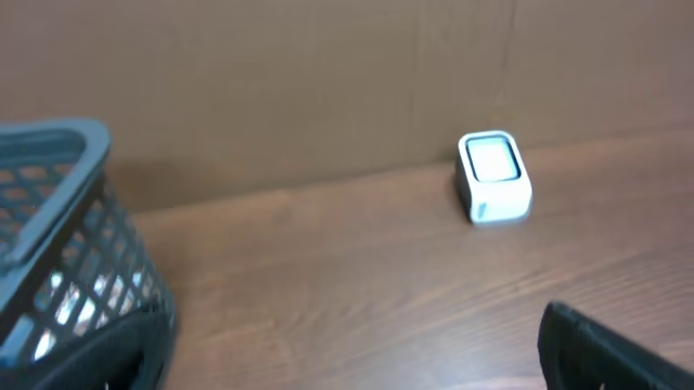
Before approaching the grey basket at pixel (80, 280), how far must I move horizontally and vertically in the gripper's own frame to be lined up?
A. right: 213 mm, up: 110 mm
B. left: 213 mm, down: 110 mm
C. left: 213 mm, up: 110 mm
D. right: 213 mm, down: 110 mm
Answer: B. left: 213 mm, down: 110 mm
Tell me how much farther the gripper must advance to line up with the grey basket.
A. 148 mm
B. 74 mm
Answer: A. 148 mm
